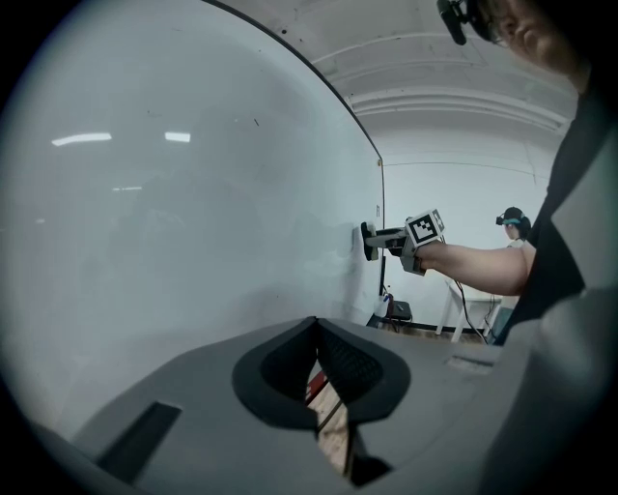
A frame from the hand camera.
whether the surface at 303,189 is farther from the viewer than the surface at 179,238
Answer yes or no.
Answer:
yes
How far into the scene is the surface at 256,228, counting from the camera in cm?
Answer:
approximately 17.9 cm
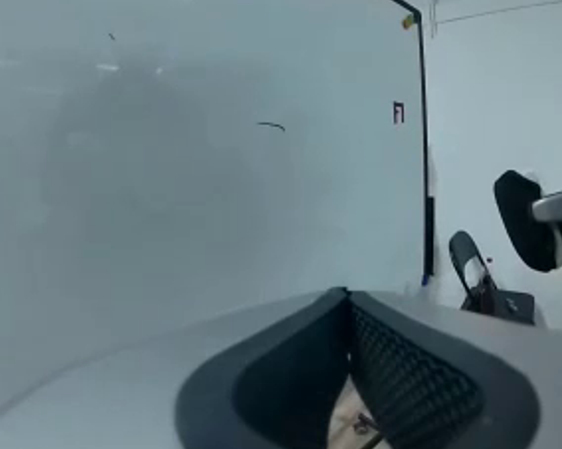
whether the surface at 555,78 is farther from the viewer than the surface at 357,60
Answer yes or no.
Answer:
yes
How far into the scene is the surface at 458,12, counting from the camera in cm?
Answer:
approximately 144.1 cm
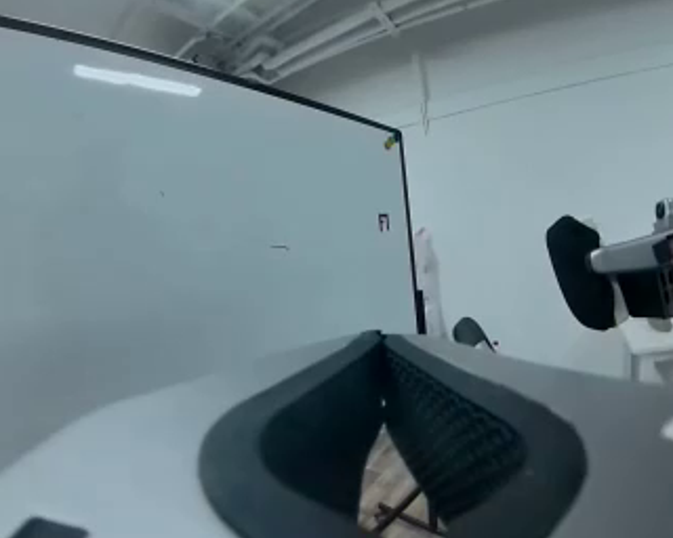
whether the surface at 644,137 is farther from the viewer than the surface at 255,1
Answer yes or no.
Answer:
no
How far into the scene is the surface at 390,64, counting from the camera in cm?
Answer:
approximately 230.0 cm
